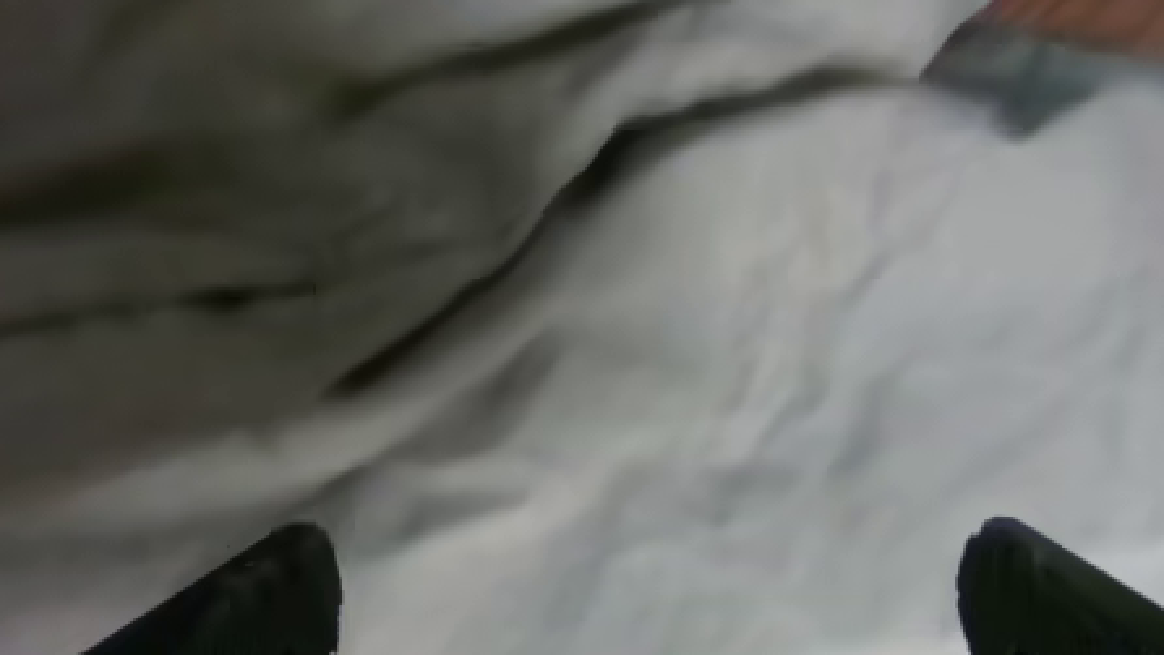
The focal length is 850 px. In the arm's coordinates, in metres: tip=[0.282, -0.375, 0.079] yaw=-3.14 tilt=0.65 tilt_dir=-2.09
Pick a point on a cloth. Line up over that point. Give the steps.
Cloth: pixel (257, 277)
Going straight down, the gripper lands at: (502, 462)
Offset right in the picture: about -0.049 m
Offset up in the picture: about 0.036 m
Picture right, in the arm's axes = (cos(yaw), sin(yaw)) = (cos(-3.14), sin(-3.14)) = (-1.000, -0.002)
Picture up, in the arm's axes = (-sin(yaw), cos(yaw)) = (0.002, -1.000)
Move = offset right * picture right + offset up * picture up = -0.049 * (-1.000, -0.002) + 0.036 * (0.002, -1.000) = (0.049, -0.036) m
Target = tip + move = (0.282, -0.375) + (0.049, -0.036) = (0.331, -0.411) m
Distance to move = sqrt(0.049^2 + (-0.036)^2) = 0.061 m
Lined up already (within 0.02 m)? 0.061 >= 0.02, so no
